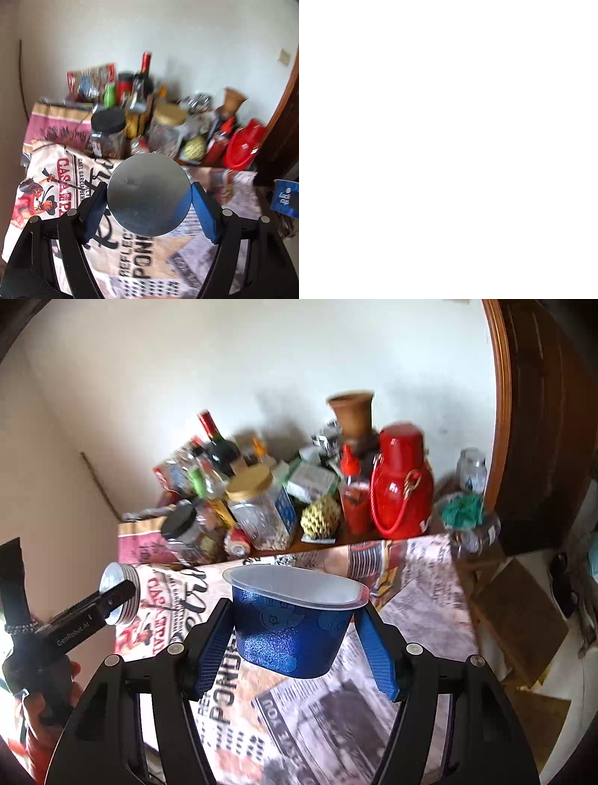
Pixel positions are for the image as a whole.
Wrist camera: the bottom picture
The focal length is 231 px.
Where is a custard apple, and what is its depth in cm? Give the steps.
Position in the image: (321, 520)
Edges: (311, 503), (332, 535)
Size in pixels = √((332 - 311)² + (535 - 503)²) = 38 px
True size ≈ 7.1 cm
Distance from the camera = focal length · true size / size in pixels = 231 · 7.1 / 38 = 43.2 cm
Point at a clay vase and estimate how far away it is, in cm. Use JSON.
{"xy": [351, 411], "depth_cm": 32.6}
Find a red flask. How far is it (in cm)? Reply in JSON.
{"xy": [400, 486], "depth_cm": 29.5}
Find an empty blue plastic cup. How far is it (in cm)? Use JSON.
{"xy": [291, 629], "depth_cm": 9.4}
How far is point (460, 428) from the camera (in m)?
0.483
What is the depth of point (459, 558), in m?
0.572
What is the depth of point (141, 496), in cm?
80.4
